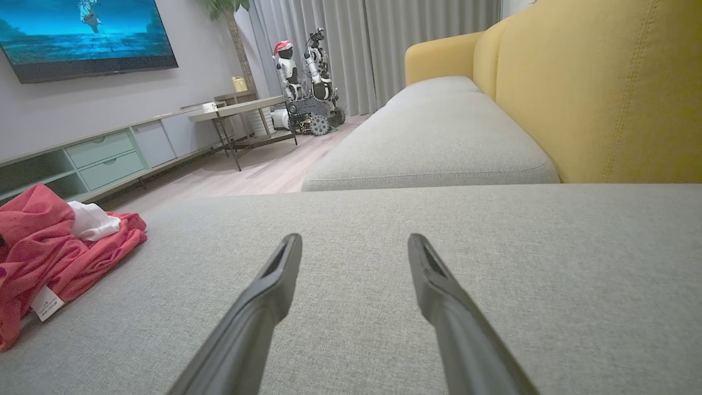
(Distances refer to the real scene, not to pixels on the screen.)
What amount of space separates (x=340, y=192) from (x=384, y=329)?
28.9 cm

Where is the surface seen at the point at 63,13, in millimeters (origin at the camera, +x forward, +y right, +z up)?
(1672, -1957, 1399)

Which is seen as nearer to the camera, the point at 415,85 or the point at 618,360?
the point at 618,360

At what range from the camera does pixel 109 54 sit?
6.431 ft

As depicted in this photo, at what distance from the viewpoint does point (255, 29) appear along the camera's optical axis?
3523mm

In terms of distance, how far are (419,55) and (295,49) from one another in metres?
1.88

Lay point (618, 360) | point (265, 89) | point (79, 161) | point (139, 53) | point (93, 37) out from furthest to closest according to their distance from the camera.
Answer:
point (265, 89) → point (139, 53) → point (93, 37) → point (79, 161) → point (618, 360)

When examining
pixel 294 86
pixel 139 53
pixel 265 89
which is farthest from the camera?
pixel 265 89

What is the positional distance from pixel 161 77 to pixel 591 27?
10.138 feet

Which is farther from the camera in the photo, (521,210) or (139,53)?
(139,53)

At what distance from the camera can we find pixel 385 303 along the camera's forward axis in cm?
20.5

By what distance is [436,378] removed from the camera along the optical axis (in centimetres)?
15.3

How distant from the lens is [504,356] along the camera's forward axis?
0.06m

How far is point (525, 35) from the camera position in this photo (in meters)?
0.81

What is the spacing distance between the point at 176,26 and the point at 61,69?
121.8cm

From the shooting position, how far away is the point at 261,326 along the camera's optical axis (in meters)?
0.07

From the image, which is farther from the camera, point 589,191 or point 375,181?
point 375,181

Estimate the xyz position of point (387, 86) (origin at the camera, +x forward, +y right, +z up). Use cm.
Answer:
(339.8, 44.5, 167.9)

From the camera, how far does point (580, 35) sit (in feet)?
1.53

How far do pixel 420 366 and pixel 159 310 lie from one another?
23.8 centimetres

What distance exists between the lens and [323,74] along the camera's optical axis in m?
2.78

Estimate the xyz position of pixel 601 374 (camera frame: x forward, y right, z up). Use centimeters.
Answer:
(13.7, 13.3, -8.2)

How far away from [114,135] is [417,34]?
121.22 inches
